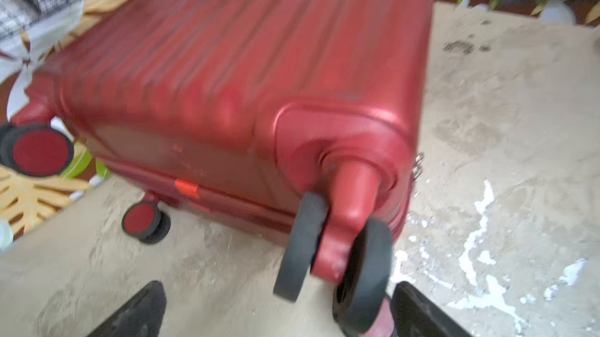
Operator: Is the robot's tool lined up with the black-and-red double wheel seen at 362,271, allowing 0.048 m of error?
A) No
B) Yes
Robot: B)
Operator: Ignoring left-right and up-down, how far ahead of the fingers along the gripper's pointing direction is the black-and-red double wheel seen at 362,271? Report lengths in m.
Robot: 0.006 m
